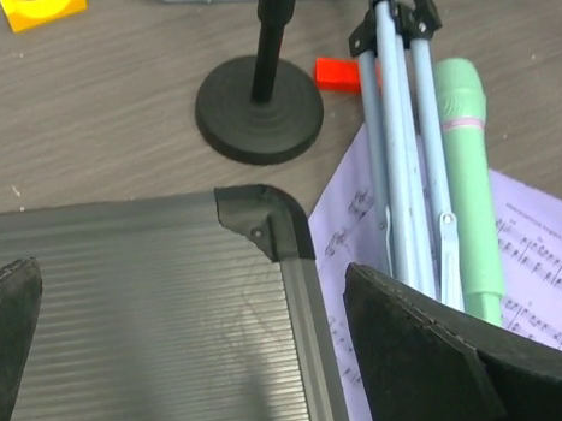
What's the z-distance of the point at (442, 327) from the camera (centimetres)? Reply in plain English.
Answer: From the viewpoint of this photo, the point at (442, 327) is 9.7cm away.
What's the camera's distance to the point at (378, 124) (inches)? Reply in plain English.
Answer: The estimated depth of the point at (378, 124) from the camera is 15.9in.
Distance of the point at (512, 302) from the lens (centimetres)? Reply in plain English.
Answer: The point at (512, 302) lies at roughly 40.9cm from the camera.
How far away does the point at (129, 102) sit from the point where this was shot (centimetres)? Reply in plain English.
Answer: The point at (129, 102) sits 44.2cm from the camera.
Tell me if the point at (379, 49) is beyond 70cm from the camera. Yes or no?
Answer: no
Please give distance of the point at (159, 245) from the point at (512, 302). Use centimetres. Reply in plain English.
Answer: The point at (512, 302) lies at a distance from the point at (159, 245) of about 27.4cm.
